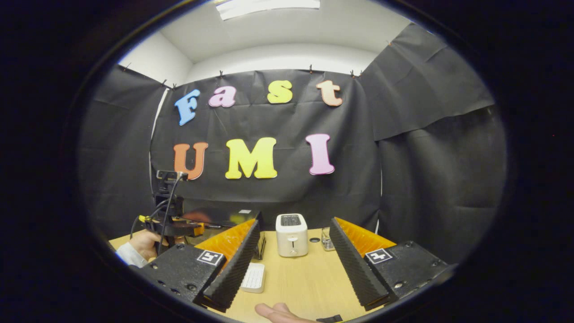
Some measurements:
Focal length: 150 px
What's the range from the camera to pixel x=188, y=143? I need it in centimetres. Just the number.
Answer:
87.3
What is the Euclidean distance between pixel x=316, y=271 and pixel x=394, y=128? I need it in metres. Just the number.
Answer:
0.928
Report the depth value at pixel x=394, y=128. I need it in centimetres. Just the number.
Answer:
68.3
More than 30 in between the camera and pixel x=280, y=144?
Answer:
yes
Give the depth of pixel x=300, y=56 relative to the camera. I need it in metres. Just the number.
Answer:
1.121
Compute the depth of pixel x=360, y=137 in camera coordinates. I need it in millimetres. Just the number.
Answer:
916
